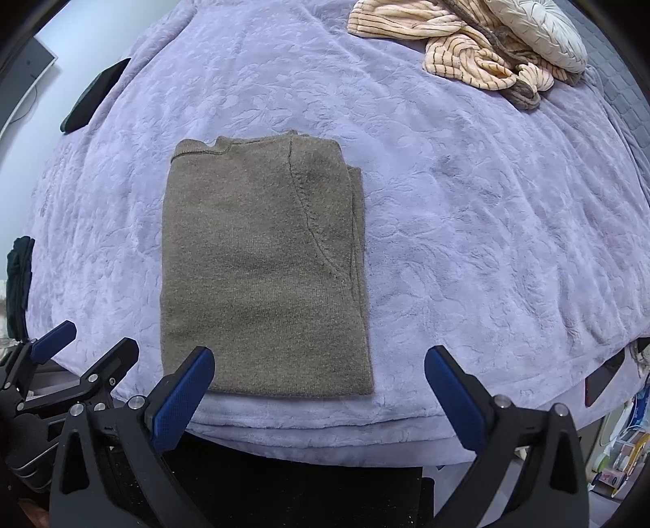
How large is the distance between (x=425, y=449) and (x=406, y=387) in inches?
3.96

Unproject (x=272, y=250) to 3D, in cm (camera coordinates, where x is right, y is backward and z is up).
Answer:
(-4.1, -21.9, 2.4)

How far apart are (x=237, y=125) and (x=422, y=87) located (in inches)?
11.79

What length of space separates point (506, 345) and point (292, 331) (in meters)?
0.228

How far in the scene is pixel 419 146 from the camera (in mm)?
276

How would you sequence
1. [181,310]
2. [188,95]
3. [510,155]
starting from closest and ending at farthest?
[181,310]
[510,155]
[188,95]

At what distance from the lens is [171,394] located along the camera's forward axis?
0.228 feet

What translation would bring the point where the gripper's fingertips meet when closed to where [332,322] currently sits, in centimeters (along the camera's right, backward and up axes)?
(0.9, -6.5, 0.1)

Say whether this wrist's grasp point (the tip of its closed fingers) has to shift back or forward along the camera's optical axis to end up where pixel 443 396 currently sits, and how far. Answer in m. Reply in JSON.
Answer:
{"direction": "back", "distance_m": 0.043}

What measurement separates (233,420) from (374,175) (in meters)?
0.315

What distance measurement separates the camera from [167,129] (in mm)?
323

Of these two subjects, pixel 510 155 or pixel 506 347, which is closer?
pixel 506 347

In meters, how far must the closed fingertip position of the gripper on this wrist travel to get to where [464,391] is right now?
0.077

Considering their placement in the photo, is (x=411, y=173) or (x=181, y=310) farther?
(x=411, y=173)

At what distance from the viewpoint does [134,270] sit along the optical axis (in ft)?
0.900

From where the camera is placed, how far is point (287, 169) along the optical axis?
224 millimetres

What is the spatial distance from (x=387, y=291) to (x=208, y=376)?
0.184 m

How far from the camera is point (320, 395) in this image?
18.9 centimetres

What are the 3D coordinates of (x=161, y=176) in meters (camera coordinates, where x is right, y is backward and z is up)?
(-0.238, -0.304, 0.154)

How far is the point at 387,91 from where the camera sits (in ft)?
0.974

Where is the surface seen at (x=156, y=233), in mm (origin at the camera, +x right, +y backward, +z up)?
(-219, -283, 59)

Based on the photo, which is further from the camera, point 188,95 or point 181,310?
point 188,95

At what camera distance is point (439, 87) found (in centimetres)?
29.0

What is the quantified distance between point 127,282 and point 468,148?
19.90 inches

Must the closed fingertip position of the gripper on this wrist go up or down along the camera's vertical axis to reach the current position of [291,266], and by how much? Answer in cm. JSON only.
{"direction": "up", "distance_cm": 4.6}

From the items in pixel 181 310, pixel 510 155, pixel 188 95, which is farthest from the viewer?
pixel 188 95

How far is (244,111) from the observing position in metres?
0.309
